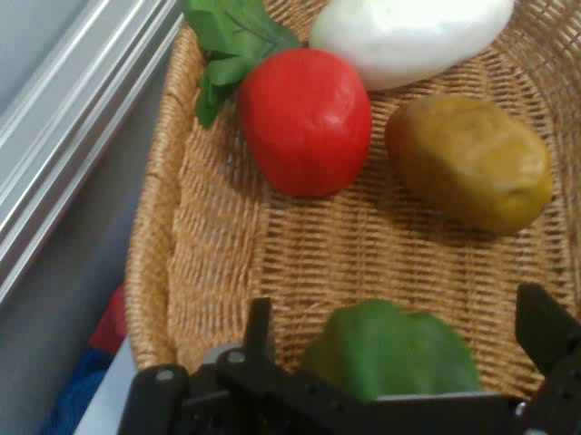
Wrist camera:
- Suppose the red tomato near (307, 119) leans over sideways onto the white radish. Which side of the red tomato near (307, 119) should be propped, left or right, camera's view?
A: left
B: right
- B
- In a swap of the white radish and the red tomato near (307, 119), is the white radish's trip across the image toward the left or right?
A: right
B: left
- B
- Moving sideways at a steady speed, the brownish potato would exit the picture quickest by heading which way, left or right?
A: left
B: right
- B
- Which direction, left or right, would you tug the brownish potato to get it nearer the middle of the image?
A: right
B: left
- B
